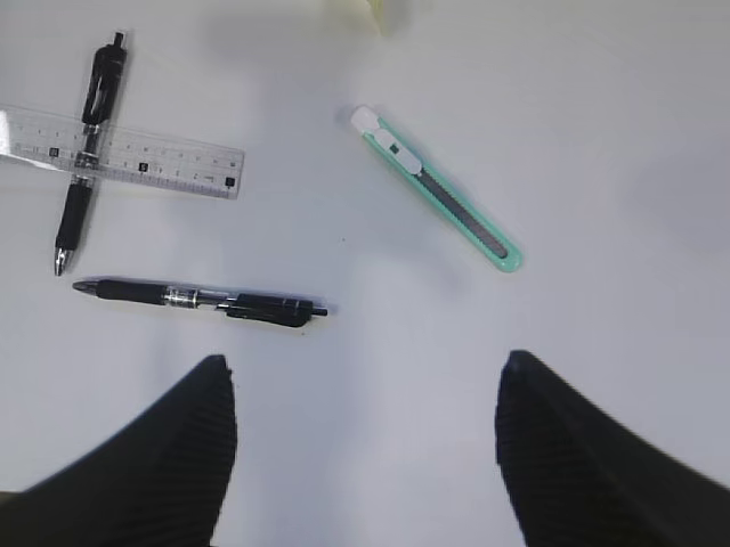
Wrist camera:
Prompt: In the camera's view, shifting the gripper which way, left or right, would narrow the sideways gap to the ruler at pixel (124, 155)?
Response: left

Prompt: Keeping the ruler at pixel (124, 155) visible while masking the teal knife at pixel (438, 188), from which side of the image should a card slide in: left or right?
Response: right

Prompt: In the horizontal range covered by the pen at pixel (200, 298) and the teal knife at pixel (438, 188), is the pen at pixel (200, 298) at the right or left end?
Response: left

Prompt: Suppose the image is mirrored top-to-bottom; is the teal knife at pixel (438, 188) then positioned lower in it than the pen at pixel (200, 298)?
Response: yes

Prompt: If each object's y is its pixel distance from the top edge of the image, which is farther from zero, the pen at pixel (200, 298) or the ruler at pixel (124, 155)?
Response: the pen

